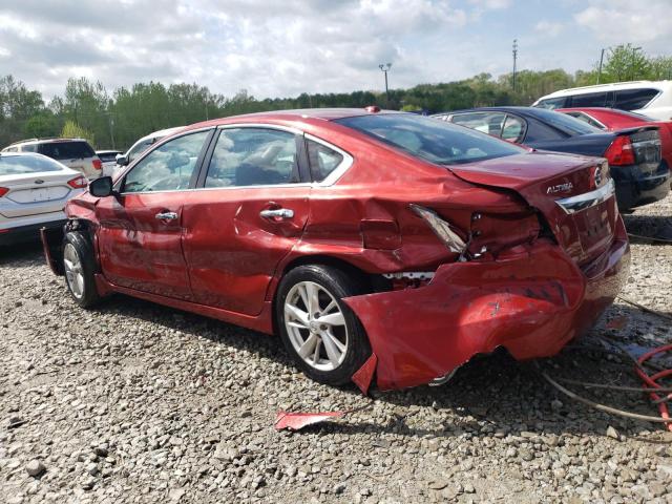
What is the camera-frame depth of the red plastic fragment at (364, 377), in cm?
297.5
